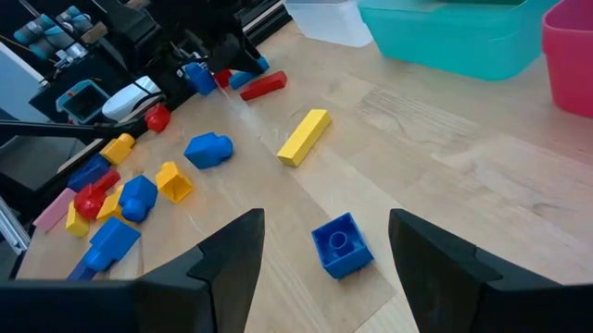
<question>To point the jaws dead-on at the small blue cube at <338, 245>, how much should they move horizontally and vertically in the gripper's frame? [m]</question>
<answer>0.017 metres to the right, 0.071 metres down.</answer>
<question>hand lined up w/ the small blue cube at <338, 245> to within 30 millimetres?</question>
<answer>No</answer>
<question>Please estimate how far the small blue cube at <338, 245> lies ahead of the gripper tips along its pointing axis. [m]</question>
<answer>Approx. 0.086 metres.</answer>
